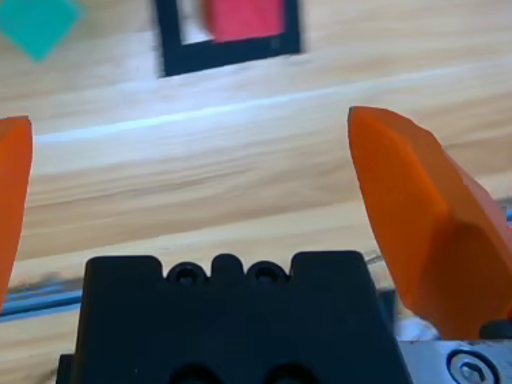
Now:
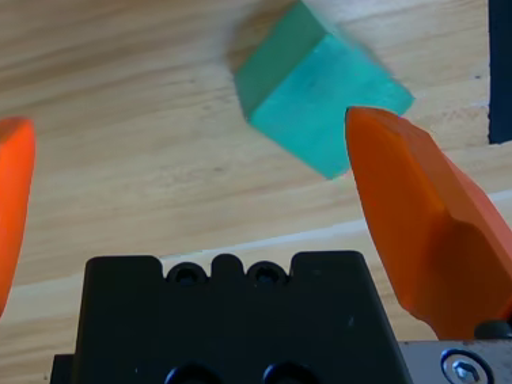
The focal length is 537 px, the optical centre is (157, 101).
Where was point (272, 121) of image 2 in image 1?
[1, 19]
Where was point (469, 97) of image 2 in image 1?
[144, 42]
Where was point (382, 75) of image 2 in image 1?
out of view
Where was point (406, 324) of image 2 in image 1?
[130, 228]
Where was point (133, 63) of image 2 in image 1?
out of view
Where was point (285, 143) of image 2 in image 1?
[9, 34]
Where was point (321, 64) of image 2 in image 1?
out of view
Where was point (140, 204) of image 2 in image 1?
out of view
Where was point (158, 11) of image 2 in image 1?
out of view
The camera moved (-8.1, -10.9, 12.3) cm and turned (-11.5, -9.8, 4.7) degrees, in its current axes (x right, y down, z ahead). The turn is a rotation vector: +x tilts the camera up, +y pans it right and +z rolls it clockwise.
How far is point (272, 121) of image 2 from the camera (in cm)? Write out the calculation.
Match in image 1: (1, 19)
Lens distortion: small
Corrected for the turn = (1, 19) rotated by (11.5, 9.8, -4.7) degrees = (81, -82)
Shift in y = -82 − 121 = -203 px
Pixels from centre = -82 − 101 = -183 px
Depth = (focal length × move down − pixels from centre × move ahead) ÷ shift = (537 × (-10.9) − (-183) × 12.3) ÷ (-203) = (-5853.3 − (-2250.9)) ÷ (-203) = -3602.4 ÷ (-203) = 17.7 cm
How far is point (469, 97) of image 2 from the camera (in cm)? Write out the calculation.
Match in image 1: (144, 42)
Lens distortion: small
Corrected for the turn = (144, 42) rotated by (11.5, 9.8, -4.7) degrees = (228, -75)
Shift in x = 228 − 469 = -241 px
Pixels from centre = 228 − 157 = 71 px
Depth = (focal length × move right − pixels from centre × move ahead) ÷ shift = (537 × (-8.1) − 71 × 12.3) ÷ (-241) = (-4349.7 − 873.3) ÷ (-241) = -5223 ÷ (-241) = 21.7 cm
